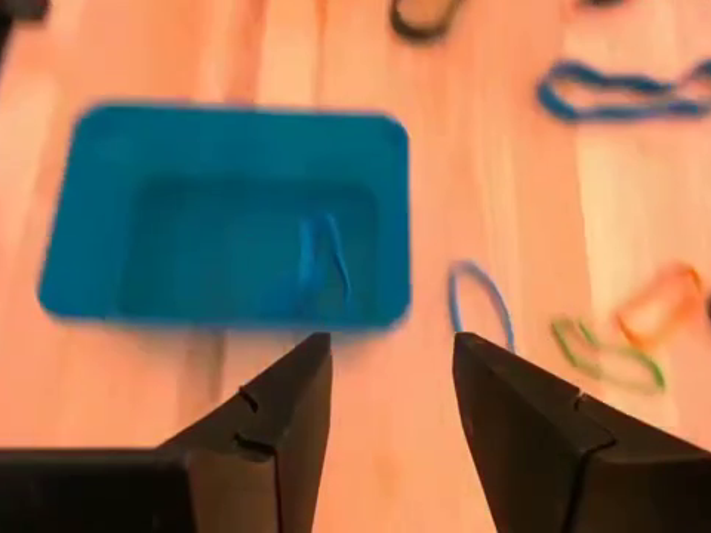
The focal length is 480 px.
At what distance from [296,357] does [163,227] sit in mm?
248

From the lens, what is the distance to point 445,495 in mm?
275

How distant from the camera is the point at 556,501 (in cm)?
6.5

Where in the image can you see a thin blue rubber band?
[323,265]

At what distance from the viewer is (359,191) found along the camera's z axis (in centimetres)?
32.5

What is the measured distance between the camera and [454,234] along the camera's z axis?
32.2 cm

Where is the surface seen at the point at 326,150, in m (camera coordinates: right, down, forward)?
(-0.018, -0.073, 0.302)

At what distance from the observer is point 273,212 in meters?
0.32

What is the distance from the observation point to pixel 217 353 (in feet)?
0.94

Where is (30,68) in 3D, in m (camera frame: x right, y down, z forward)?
(-0.232, -0.141, 0.335)

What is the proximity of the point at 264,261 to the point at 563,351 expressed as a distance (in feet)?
0.65

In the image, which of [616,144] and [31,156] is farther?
[616,144]

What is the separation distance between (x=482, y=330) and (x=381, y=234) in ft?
0.29

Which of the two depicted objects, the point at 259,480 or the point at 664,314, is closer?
the point at 259,480

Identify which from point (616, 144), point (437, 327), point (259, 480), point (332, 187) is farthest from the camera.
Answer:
point (616, 144)

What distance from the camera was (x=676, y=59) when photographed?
37.8 centimetres

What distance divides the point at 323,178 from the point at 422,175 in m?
0.07

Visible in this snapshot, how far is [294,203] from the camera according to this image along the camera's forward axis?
0.32 m
